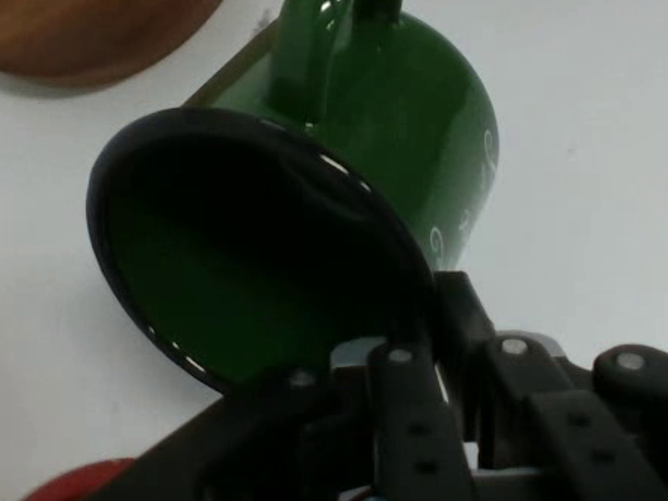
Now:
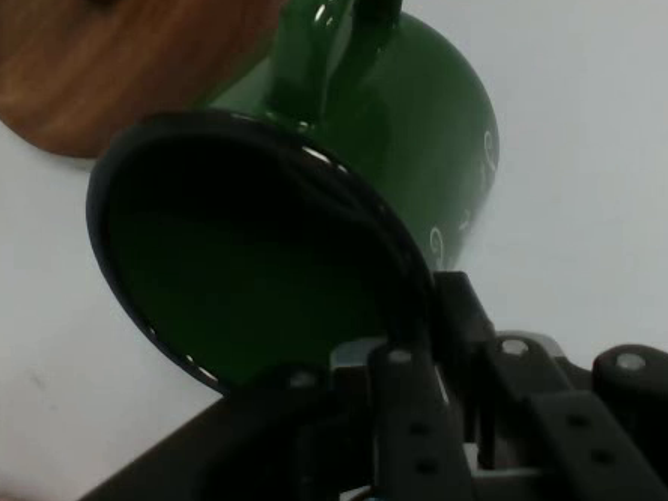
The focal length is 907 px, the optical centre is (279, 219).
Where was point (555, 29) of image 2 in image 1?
hidden
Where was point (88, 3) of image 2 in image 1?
out of view
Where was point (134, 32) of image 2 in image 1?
out of view
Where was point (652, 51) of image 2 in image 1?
[515, 127]
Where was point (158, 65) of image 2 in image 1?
[91, 7]
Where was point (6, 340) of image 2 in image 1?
out of view
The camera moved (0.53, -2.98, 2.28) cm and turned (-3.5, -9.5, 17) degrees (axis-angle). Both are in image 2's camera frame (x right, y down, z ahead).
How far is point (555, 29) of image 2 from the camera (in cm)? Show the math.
In image 1: hidden, so can't triangulate
Estimated depth ≈ 27.6 cm
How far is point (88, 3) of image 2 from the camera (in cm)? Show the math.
In image 1: out of view, so can't triangulate
Estimated depth ≈ 33.7 cm
